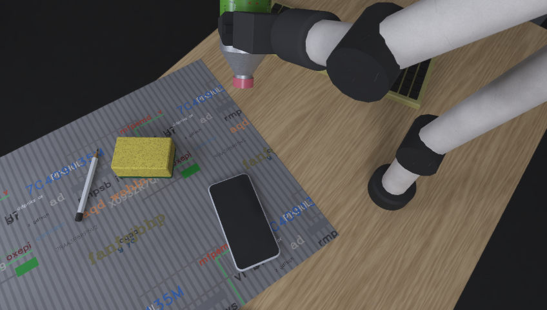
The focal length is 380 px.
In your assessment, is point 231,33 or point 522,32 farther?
point 522,32

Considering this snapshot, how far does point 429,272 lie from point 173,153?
446mm

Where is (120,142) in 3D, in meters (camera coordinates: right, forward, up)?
(-0.247, 0.612, 0.020)

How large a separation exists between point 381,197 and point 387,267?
0.106 metres

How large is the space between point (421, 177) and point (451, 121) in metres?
0.251

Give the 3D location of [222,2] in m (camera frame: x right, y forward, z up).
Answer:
(-0.066, 0.490, 0.197)

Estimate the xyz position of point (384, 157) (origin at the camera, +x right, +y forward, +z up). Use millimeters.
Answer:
(194, 660, -4)

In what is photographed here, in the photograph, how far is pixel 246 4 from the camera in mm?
475

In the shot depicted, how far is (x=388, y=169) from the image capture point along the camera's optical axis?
1.879ft

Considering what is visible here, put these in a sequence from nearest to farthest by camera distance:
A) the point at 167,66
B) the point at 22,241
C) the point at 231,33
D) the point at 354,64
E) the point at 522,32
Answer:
1. the point at 354,64
2. the point at 231,33
3. the point at 22,241
4. the point at 522,32
5. the point at 167,66

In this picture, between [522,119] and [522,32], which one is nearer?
[522,119]

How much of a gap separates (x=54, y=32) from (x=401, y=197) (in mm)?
1955

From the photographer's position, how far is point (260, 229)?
23.04 inches

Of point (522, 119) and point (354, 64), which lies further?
point (522, 119)

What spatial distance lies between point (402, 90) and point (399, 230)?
0.266 metres

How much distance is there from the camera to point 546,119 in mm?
706

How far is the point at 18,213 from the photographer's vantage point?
594 millimetres

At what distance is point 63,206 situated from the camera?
60.1 cm

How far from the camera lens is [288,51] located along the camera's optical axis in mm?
375

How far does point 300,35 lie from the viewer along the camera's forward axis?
35.1 centimetres

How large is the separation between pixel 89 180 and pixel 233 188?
0.763 ft

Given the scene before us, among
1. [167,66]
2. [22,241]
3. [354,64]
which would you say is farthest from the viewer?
[167,66]

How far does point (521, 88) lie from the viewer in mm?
329
